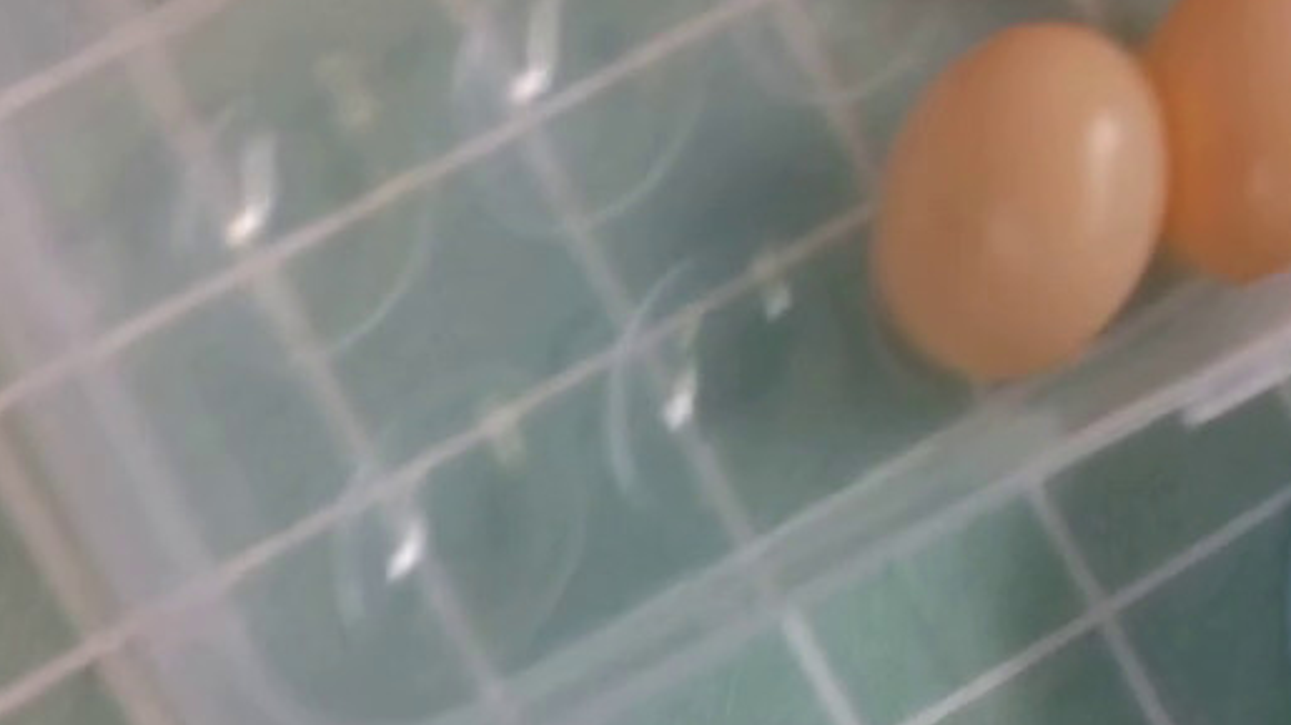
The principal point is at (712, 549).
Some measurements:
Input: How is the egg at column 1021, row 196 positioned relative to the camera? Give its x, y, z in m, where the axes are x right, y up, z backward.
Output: (0.046, 0.053, -0.229)
